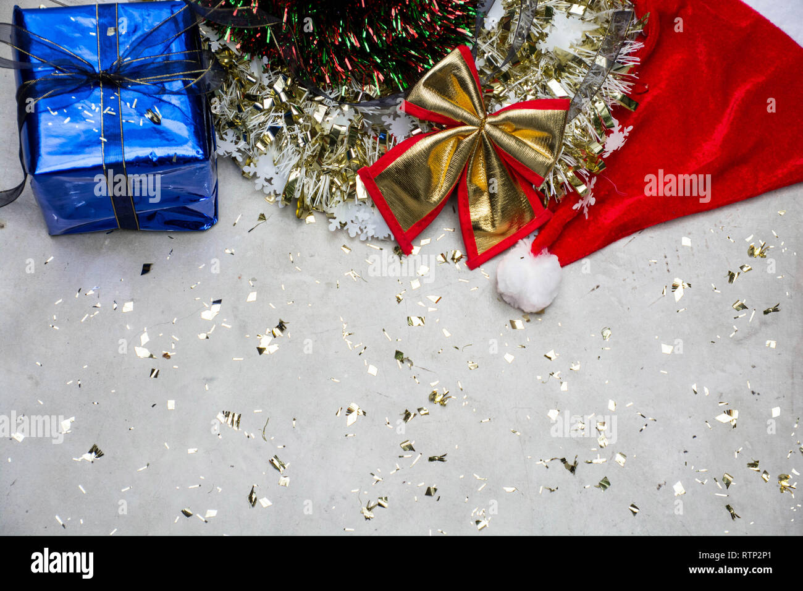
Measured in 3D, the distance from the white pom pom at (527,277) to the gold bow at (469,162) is 79 mm.
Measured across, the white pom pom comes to 42 mm.
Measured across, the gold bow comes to 110 mm.
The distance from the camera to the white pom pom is 424 mm.
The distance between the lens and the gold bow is 426 mm.
